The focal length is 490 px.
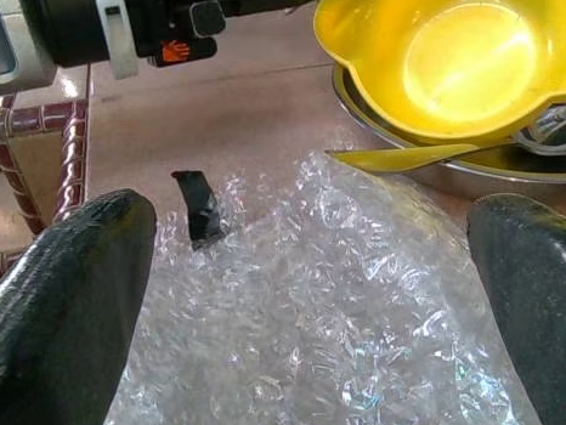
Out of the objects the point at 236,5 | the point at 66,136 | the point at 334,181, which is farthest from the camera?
the point at 66,136

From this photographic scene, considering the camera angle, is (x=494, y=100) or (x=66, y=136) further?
(x=66, y=136)

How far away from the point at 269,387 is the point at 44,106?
0.260 meters

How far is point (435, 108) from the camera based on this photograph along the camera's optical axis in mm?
240

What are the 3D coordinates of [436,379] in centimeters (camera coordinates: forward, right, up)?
(11.4, 3.6, -3.9)

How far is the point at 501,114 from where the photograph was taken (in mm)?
220

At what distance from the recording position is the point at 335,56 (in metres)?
0.243

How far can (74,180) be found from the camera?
0.247 m

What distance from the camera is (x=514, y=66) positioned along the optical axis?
227mm

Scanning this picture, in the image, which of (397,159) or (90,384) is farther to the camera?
(397,159)

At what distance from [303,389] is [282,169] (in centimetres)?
13.7

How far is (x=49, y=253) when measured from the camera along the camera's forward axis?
70 millimetres

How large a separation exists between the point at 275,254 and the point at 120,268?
0.081 metres

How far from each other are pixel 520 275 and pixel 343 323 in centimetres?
6.0

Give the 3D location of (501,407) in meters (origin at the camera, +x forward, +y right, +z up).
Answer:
(0.107, 0.048, -0.042)

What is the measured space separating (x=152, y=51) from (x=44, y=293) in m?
0.173

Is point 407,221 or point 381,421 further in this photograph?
point 407,221

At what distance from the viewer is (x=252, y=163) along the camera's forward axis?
24.8 centimetres

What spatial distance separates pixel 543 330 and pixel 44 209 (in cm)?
32.8

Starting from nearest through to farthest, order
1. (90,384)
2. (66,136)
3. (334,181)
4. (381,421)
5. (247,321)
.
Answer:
(90,384)
(381,421)
(247,321)
(334,181)
(66,136)

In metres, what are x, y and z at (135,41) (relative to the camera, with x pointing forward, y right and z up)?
(0.207, -0.063, 0.073)

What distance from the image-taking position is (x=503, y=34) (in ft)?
0.770

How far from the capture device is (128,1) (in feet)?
0.640
